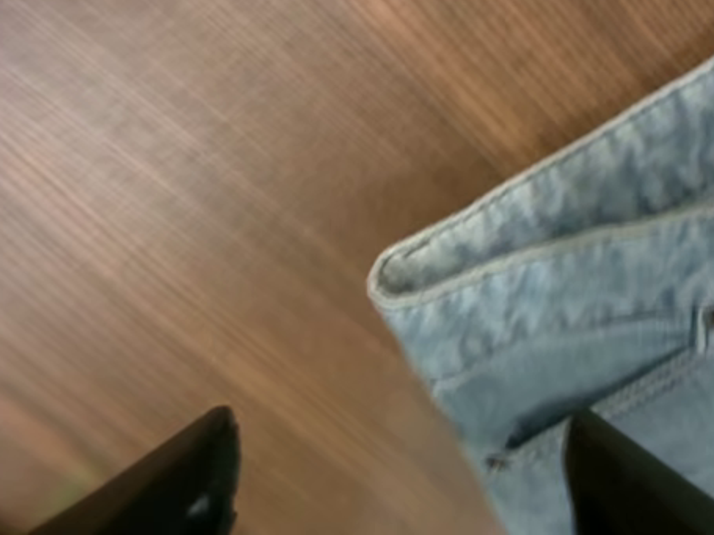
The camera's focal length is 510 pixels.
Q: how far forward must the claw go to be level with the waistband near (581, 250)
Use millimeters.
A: 76 mm.
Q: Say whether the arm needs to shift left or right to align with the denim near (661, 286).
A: Right.
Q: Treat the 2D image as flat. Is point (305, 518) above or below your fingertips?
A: Below.
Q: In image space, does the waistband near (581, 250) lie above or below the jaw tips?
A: Above.
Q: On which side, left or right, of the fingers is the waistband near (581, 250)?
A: Right.
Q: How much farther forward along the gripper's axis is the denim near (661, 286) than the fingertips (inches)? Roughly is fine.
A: 3 in.
